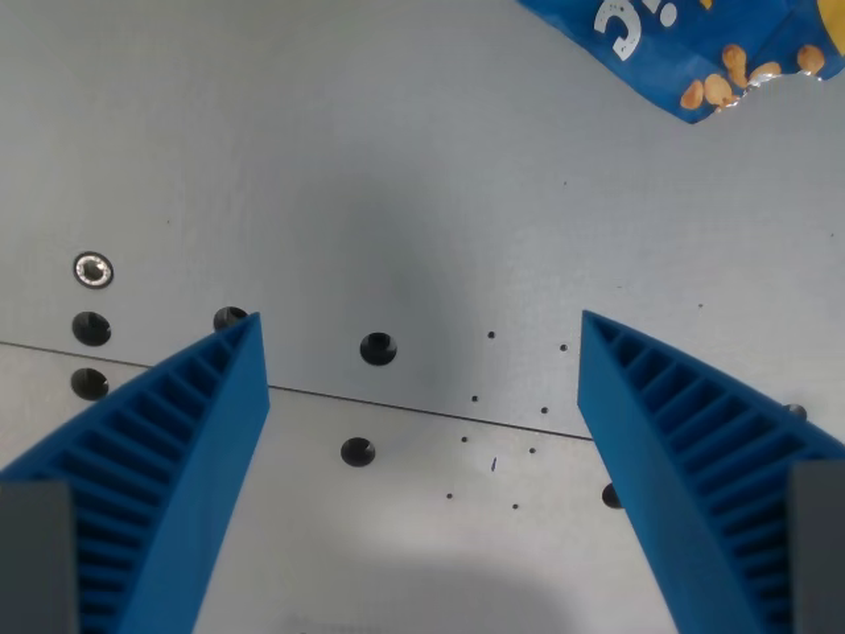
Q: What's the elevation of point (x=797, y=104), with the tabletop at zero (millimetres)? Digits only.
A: 0
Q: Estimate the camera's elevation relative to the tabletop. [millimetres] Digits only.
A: 344
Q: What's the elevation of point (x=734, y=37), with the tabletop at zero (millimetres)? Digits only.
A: 29
